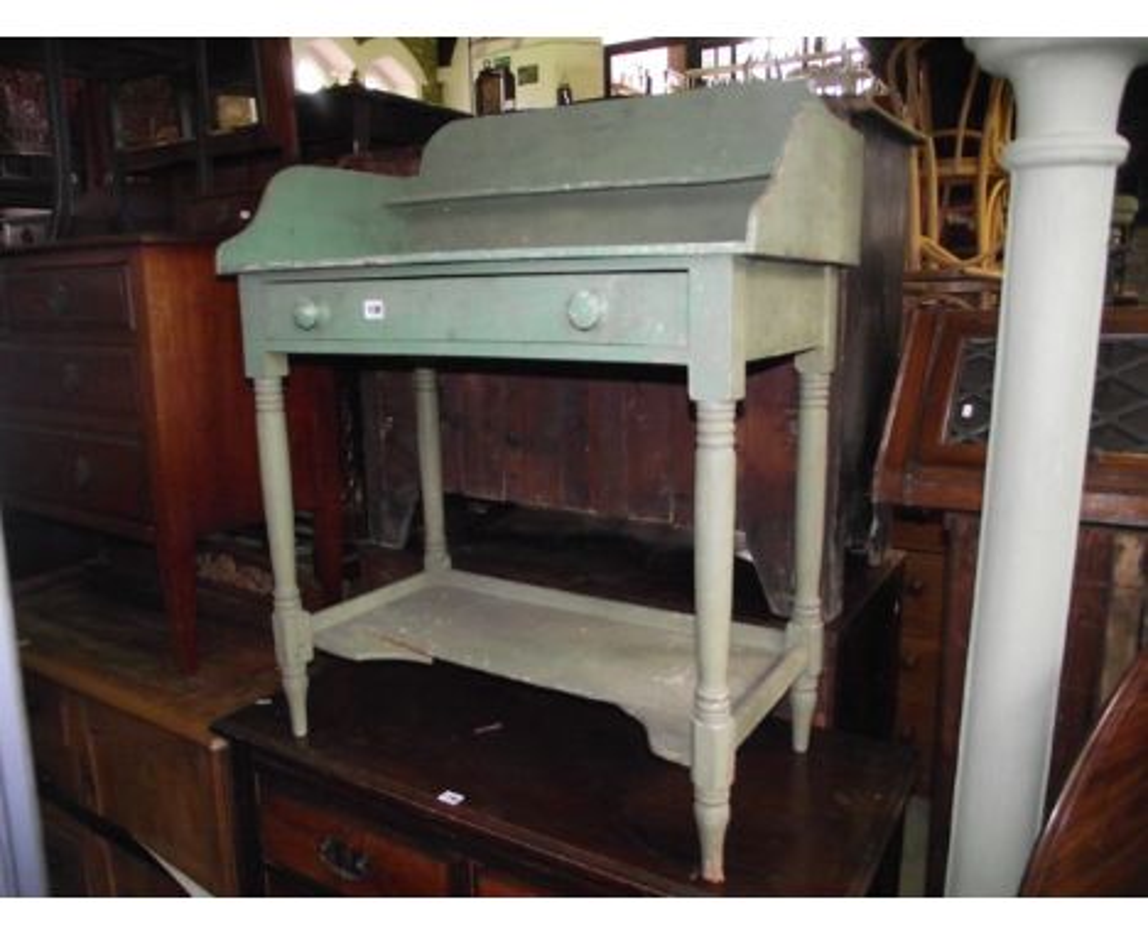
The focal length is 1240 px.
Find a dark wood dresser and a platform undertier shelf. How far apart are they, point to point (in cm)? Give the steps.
Dark wood dresser: at (535, 795), depth ~ 151.1 cm
Platform undertier shelf: at (562, 648), depth ~ 168.1 cm
Difference across the image ~ 15.8 cm
Depth difference = 168.1 - 151.1 = 17.0 cm
Distance = sqrt(difference across the image**2 + depth difference**2) = sqrt(15.8**2 + 17.0**2) = 23.2 cm
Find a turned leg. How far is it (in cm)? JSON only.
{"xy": [712, 631], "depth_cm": 132.2}
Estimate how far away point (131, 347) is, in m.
1.812
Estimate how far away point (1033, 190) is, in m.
1.178
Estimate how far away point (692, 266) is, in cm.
124.3
